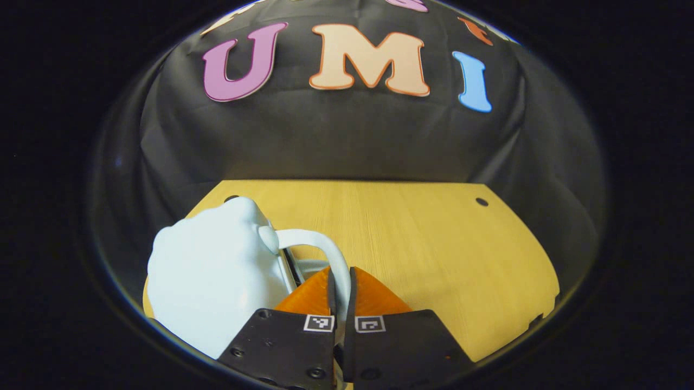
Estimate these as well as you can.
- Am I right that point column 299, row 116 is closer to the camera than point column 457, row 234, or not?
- No
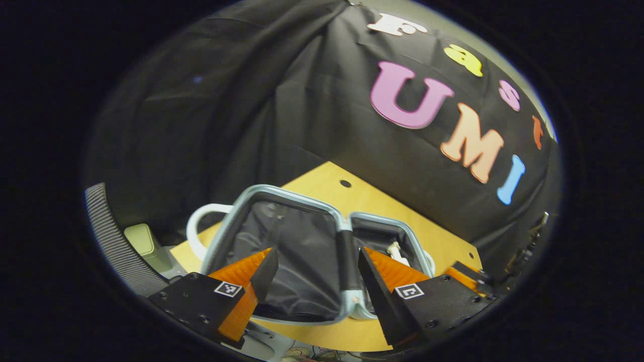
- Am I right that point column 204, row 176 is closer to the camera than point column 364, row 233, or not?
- No
